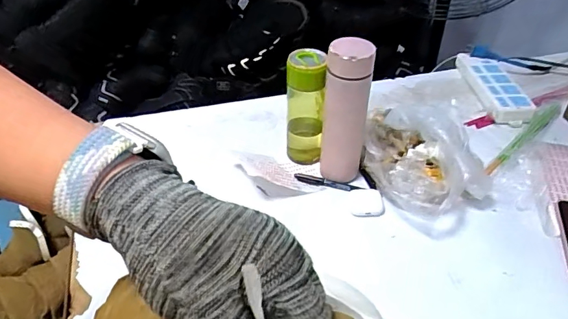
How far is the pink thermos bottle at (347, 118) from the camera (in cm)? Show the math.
Opposite edges: (353, 37), (334, 181)
Physical size: about 22.3 cm
Size in pixels = sqrt((353 - 334)^2 + (181 - 37)^2) = 145 px
Focal length: about 460 px
Depth = focal length * physical size / size in pixels = 460 * 22.3 / 145 = 70.7 cm
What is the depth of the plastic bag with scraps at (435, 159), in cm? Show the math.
Opposite edges: (362, 164), (483, 165)
Physical size: about 18.9 cm
Size in pixels = sqrt((483 - 362)^2 + (165 - 164)^2) = 121 px
Depth = focal length * physical size / size in pixels = 460 * 18.9 / 121 = 71.9 cm
